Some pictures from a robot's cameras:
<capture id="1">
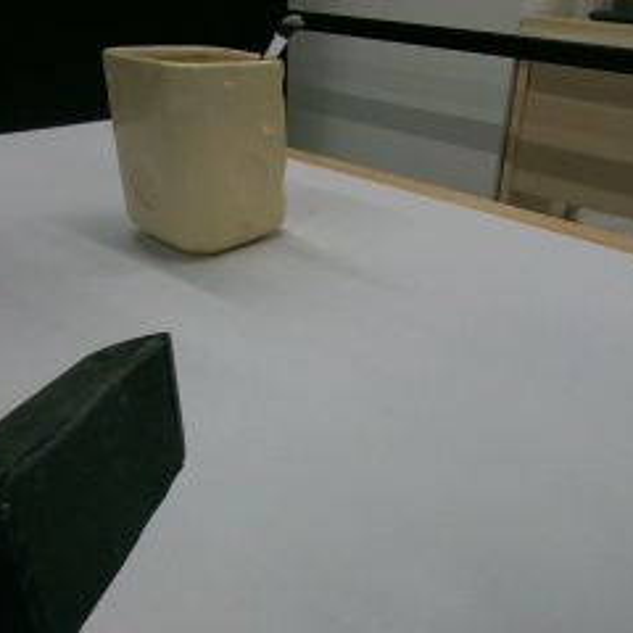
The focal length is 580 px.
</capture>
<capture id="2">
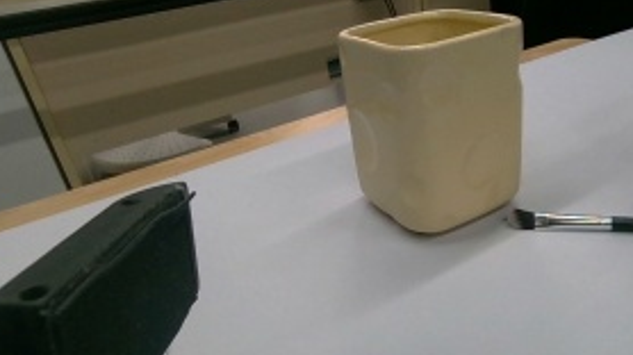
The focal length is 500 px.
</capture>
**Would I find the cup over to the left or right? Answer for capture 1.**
left

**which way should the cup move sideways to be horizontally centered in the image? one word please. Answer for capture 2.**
left

